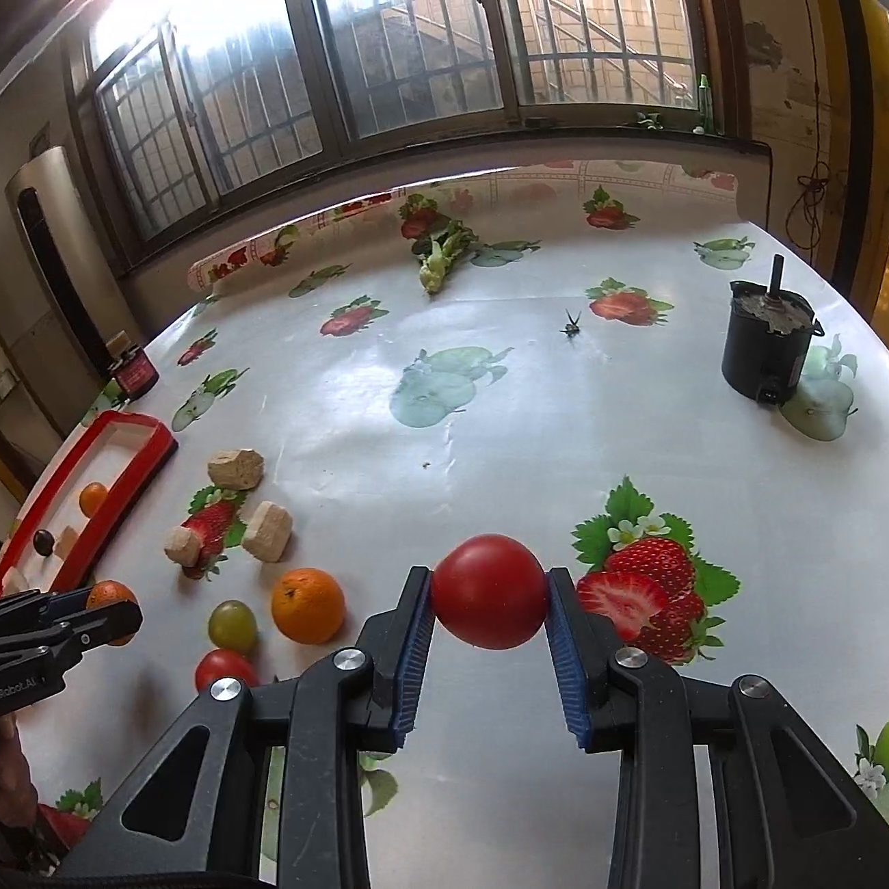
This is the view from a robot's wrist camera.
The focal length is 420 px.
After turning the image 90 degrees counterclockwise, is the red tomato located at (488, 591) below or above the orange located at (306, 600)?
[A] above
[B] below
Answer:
A
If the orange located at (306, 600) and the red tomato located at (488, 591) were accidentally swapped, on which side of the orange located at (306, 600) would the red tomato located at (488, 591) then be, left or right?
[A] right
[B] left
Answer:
B
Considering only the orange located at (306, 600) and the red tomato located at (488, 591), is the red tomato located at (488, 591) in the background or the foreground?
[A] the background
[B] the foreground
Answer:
B
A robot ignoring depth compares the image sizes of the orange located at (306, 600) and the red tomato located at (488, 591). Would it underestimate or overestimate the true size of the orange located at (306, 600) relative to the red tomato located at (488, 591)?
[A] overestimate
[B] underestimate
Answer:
B
